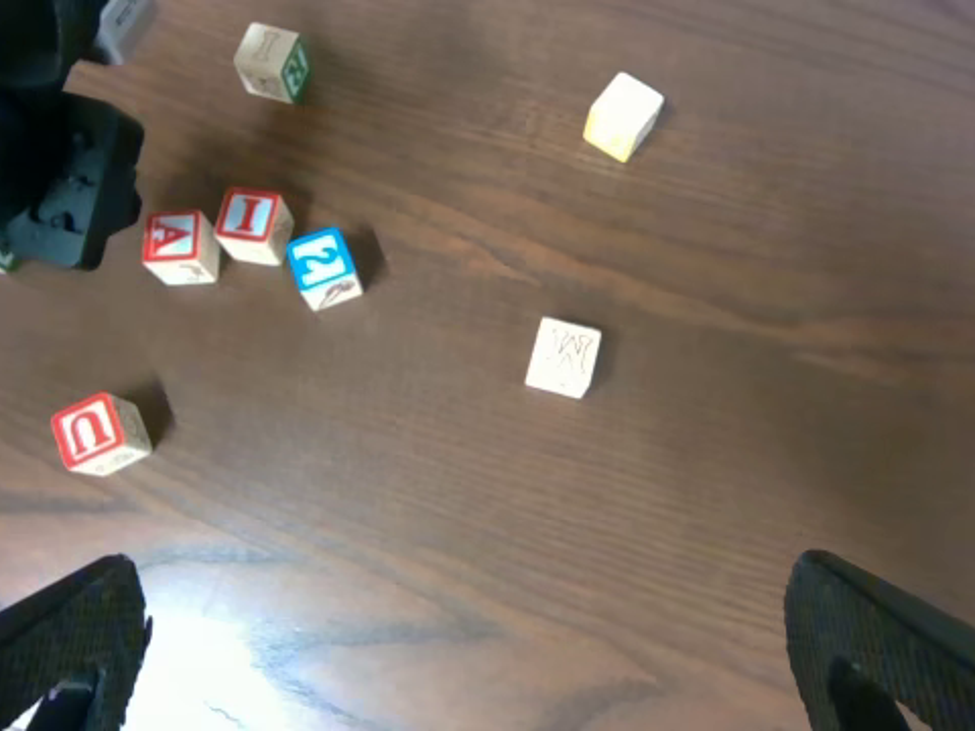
How far from the camera would you say the pale block located at (563, 364) is? -> approx. 32.4 centimetres
To get my fingers lined up with the pale block located at (563, 364), which way and how far do I move sideways? -> 5.2 centimetres to the right
